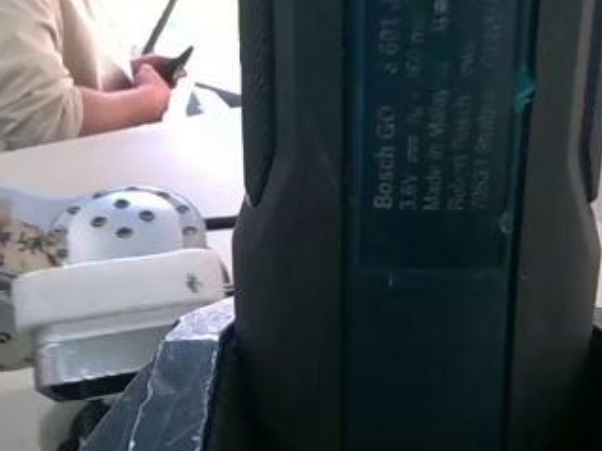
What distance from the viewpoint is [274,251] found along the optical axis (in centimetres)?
6.7

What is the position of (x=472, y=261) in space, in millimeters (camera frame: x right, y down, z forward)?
(14, 3, 61)

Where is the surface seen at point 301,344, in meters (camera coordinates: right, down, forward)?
(0.000, 0.011, 0.068)

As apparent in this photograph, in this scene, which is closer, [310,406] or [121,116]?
[310,406]

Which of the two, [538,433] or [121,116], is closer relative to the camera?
[538,433]

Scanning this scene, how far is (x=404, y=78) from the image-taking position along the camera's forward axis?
0.059 meters

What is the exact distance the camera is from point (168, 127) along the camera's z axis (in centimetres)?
76.0

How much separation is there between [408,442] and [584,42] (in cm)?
3.8

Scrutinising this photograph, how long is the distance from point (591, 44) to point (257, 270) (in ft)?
0.116

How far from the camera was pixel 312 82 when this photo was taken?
61 mm

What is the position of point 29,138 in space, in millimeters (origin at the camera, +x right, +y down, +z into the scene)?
(-333, -106, 938)

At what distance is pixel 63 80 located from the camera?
0.951m

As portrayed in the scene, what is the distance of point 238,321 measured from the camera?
0.076m

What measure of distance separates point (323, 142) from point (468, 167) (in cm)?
1.2

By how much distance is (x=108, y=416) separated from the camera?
0.219 ft

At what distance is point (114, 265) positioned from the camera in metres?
0.185

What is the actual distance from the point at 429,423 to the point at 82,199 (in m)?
0.245

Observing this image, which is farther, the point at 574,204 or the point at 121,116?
the point at 121,116

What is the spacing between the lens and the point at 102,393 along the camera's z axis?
176 mm

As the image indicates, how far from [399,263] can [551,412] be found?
0.074 ft

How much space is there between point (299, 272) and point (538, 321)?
0.022 metres
